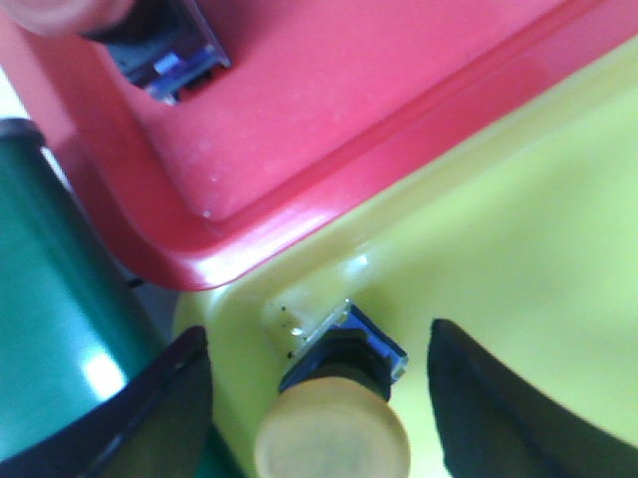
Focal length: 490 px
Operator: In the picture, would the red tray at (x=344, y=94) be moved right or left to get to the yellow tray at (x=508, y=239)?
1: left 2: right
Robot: 2
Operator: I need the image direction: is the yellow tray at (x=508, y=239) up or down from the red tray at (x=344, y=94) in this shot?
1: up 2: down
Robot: 2
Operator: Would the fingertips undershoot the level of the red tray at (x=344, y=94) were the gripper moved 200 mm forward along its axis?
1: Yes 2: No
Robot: 2
